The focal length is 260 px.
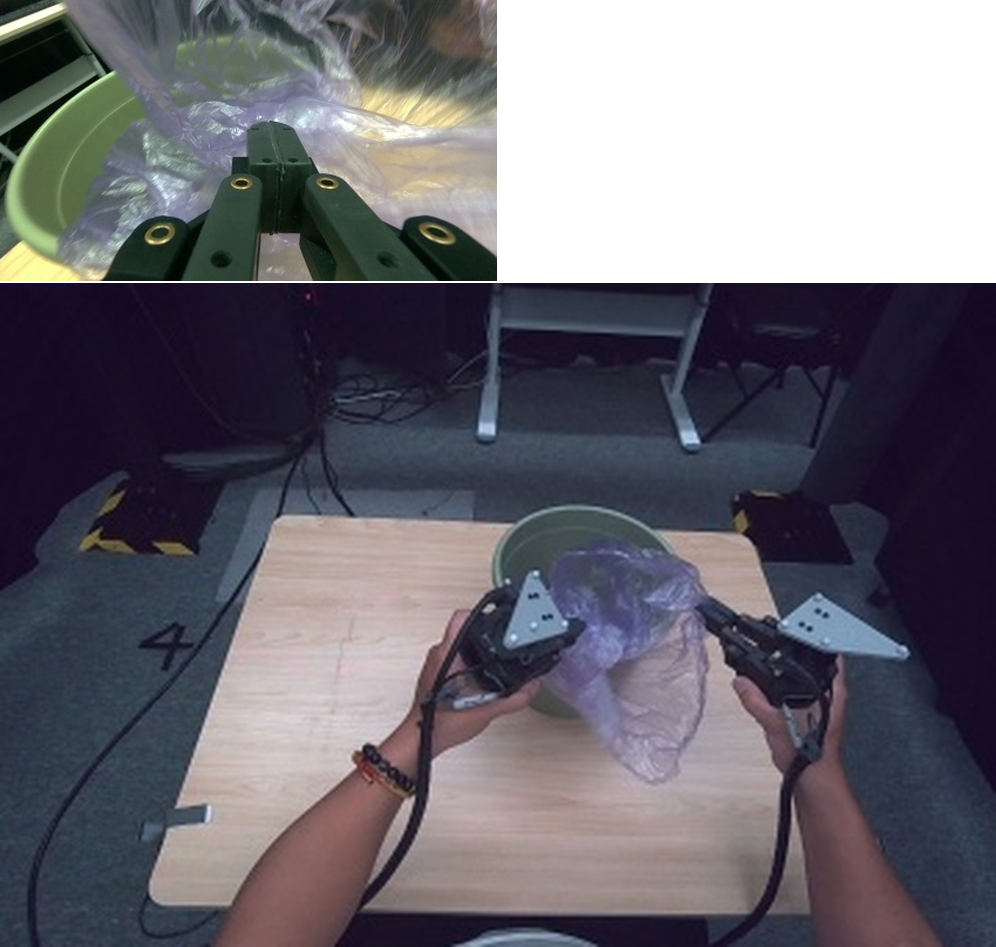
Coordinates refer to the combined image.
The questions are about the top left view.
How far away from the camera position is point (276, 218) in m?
0.091

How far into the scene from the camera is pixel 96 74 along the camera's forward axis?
1.825 meters

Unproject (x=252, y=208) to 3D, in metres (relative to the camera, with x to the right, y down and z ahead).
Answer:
(0.001, 0.017, 0.065)

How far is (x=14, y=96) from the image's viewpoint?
1516 millimetres

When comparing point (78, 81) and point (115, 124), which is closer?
point (115, 124)

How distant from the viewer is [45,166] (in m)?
0.184

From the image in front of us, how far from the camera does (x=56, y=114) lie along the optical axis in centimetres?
20.9

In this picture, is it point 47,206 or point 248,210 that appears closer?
point 248,210

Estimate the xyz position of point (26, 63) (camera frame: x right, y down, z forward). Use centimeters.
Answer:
(-140.8, -48.8, 160.0)

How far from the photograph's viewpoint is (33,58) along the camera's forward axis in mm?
1625

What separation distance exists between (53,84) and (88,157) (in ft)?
6.102

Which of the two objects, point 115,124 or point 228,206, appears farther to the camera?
point 115,124

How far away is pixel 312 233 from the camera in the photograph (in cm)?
7.7

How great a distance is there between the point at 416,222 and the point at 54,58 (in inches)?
87.65

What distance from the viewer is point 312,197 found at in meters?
0.072

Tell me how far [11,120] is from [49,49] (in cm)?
53.6
